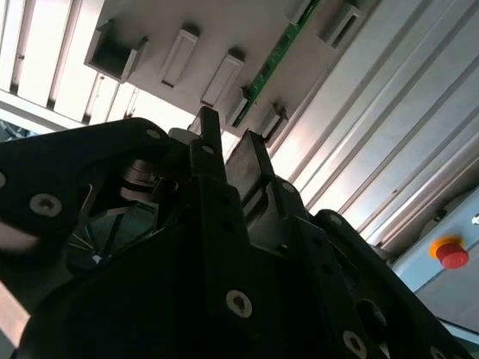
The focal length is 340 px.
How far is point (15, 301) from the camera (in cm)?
6.2
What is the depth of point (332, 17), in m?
0.298
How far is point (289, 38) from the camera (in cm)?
29.4
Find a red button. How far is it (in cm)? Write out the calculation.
Pixel: (452, 255)
Edge pixels: (452, 243), (452, 268)
Size in the image = 268 - 243 = 25 px
Physical size ≈ 2.8 cm
Distance = focal length * physical size / size in the image = 340 * 2.8 / 25 = 38.1 cm
